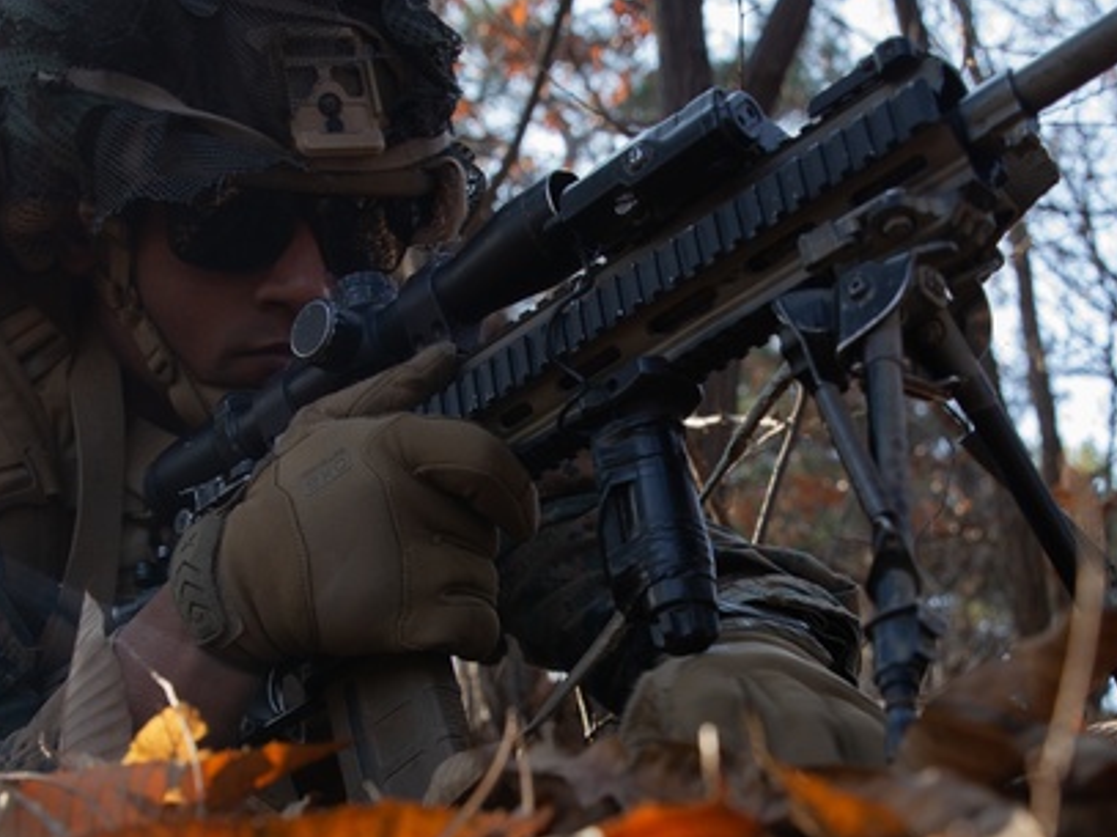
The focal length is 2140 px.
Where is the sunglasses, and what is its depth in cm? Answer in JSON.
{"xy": [278, 223], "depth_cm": 120.5}
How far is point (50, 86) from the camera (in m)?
1.163
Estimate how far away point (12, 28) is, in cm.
118.4
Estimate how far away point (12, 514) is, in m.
1.243
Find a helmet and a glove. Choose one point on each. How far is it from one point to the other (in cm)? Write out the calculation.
Helmet: at (215, 61), depth ~ 120.3 cm
Glove: at (360, 533), depth ~ 100.2 cm
Difference in the image plane ~ 30.2 cm
Depth difference = 120.3 - 100.2 = 20.1 cm
Distance = sqrt(difference in the image plane**2 + depth difference**2) = sqrt(30.2**2 + 20.1**2) = 36.3 cm
